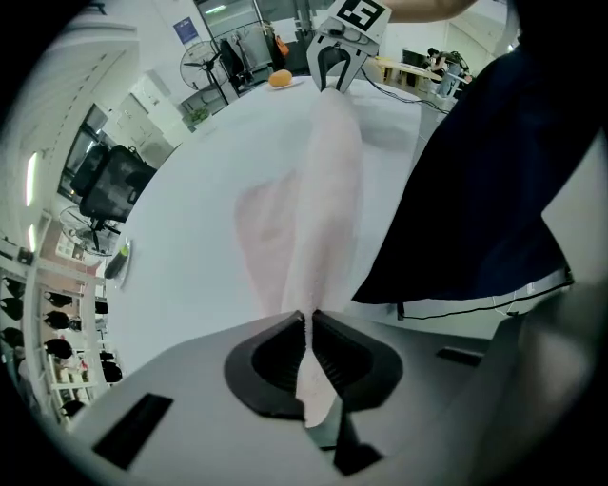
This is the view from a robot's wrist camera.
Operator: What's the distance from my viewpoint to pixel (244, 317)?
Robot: 144mm.
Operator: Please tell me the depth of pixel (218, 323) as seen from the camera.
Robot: 146mm.
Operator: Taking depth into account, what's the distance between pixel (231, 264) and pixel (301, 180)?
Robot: 144mm.
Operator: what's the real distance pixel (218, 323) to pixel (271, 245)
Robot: 118mm.
